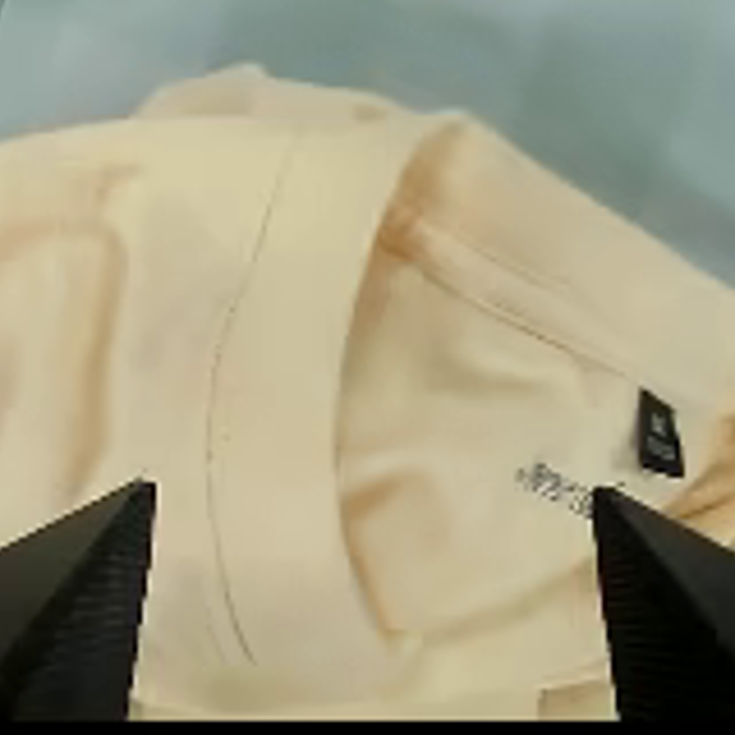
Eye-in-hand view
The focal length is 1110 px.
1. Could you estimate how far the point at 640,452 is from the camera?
28.4 cm
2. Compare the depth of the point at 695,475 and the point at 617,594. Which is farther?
the point at 695,475
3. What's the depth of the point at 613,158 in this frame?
28.4 cm
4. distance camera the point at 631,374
27.9 cm
